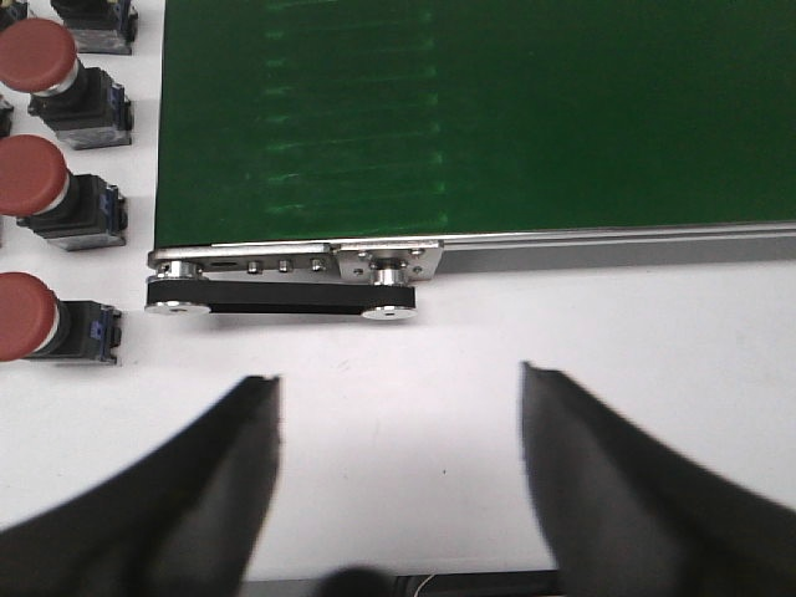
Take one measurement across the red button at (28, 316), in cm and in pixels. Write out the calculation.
Physical span ~ 3.4 cm
Endpoints: (28, 275), (28, 355)
Span in pixels = 355 - 275 = 80 px
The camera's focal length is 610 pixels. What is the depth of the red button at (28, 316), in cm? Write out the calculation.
Depth = focal length * physical span / span in pixels = 610 * 3.4 / 80 = 25.9 cm
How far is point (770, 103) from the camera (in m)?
0.29
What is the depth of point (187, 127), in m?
0.28
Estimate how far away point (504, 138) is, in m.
0.28
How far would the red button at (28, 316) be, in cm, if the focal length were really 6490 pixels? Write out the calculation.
Depth = focal length * physical span / span in pixels = 6490 * 3.4 / 80 = 275.8 cm
